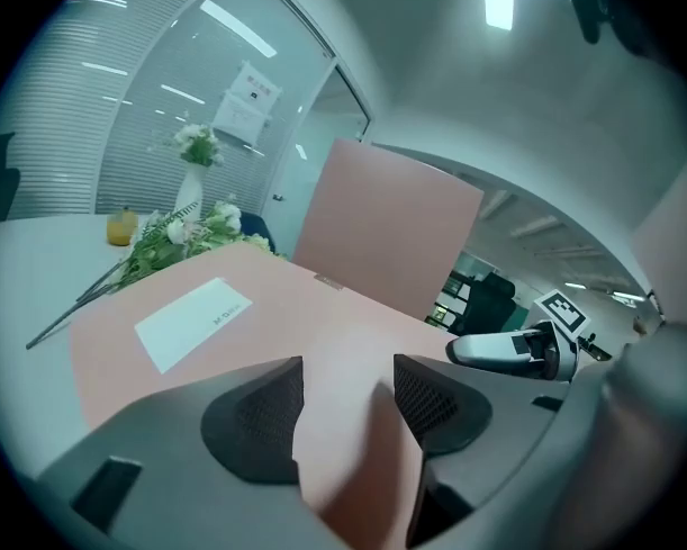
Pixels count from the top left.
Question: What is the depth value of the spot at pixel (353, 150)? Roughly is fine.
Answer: 22 centimeters

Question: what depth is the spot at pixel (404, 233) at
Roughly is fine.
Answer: 23 centimeters

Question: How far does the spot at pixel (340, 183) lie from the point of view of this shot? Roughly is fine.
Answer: 24 centimeters

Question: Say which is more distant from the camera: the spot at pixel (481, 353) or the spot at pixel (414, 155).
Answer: the spot at pixel (414, 155)

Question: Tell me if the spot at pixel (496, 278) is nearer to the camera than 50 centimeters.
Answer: no

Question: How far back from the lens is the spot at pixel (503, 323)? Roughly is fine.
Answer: 124 centimeters

